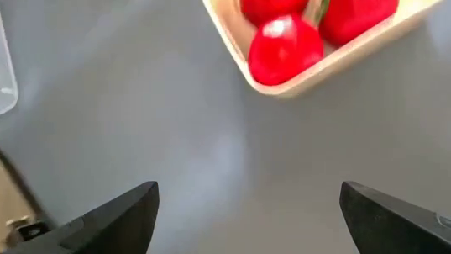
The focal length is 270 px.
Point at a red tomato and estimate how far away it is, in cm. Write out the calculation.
Location: (286, 46)
Opposite edges: (267, 22), (296, 74)
Apparent span = √((296 − 267)² + (74 − 22)²) = 60 px
Actual span ≈ 5.7 cm
Distance from the camera = focal length × actual span / apparent span = 270 × 5.7 / 60 = 25.6 cm
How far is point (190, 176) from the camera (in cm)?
33.6
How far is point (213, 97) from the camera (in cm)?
33.0
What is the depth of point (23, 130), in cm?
40.8
